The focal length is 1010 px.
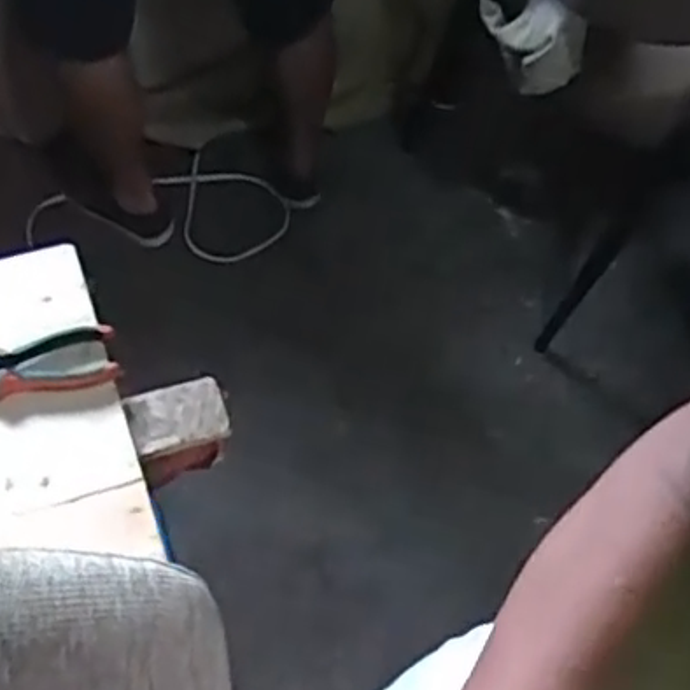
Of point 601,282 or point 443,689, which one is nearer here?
point 443,689

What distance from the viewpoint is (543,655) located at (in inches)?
14.33

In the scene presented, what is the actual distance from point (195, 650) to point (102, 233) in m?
1.178

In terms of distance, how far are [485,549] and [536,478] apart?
0.500ft

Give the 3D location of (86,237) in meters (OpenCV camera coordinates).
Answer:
(-0.456, -0.190, 1.765)

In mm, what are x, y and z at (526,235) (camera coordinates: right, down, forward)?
(304, -183, 1715)

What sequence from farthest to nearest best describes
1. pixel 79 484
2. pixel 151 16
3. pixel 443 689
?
1. pixel 151 16
2. pixel 79 484
3. pixel 443 689

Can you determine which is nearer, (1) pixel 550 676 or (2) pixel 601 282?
(1) pixel 550 676

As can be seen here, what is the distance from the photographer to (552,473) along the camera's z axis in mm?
1562

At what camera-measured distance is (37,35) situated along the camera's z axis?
4.790 feet

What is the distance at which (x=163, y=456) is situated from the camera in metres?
0.966

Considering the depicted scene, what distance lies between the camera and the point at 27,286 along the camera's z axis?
1.042 m

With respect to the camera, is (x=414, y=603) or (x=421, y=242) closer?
(x=414, y=603)

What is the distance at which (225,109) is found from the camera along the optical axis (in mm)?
1743

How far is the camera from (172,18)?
1.514m

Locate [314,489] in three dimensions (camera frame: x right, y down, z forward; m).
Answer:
(-0.045, 0.213, 1.471)

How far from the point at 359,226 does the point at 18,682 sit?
1054 millimetres

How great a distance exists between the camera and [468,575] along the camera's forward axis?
4.665ft

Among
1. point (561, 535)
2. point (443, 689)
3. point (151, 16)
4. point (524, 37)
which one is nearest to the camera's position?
point (561, 535)

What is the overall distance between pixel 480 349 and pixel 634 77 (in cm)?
51.1

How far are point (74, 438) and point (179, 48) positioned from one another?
0.847 metres

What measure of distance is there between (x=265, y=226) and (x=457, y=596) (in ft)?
2.761

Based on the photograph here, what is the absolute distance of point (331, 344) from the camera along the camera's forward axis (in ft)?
5.176
